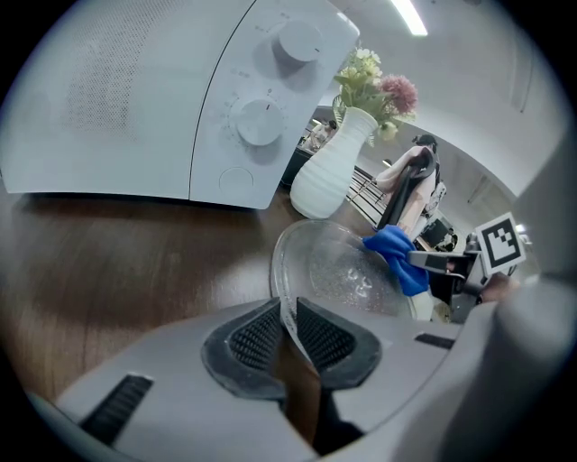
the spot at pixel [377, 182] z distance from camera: 63.5 centimetres
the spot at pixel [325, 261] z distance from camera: 18.2 centimetres
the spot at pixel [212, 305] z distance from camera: 8.9 centimetres
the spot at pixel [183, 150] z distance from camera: 9.2 centimetres
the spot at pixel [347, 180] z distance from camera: 21.7 centimetres
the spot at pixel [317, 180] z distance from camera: 21.0 centimetres
